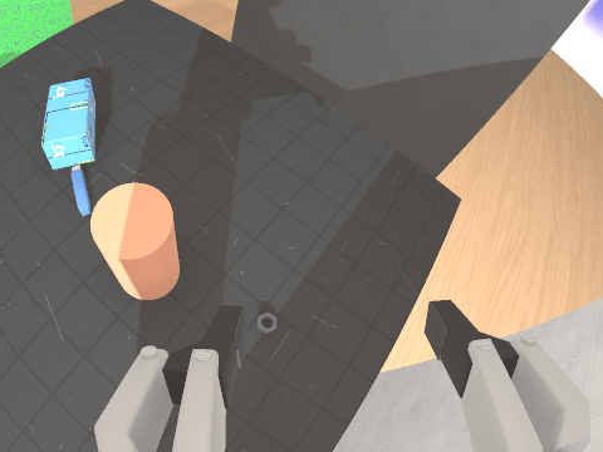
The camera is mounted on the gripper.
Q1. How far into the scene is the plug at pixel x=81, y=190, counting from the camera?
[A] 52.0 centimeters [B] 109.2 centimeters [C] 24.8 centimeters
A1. [C]

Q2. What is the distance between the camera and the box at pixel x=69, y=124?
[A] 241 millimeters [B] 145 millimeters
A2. [A]

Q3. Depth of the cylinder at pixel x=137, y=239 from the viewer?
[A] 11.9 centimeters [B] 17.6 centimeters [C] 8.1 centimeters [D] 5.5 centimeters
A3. [B]

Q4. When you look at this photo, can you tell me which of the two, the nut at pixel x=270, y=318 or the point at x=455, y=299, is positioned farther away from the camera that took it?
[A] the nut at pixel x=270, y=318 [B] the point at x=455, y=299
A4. [B]

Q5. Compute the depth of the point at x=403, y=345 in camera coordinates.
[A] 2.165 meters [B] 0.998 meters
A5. [B]

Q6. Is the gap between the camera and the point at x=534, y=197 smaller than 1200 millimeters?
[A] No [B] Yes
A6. [A]

